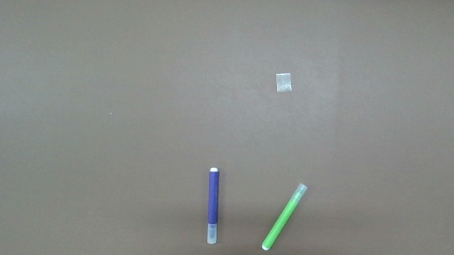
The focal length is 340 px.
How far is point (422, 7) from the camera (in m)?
0.538
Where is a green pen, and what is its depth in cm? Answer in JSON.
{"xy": [284, 216], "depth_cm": 57.0}
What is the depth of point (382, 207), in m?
0.573
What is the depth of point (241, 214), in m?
0.584
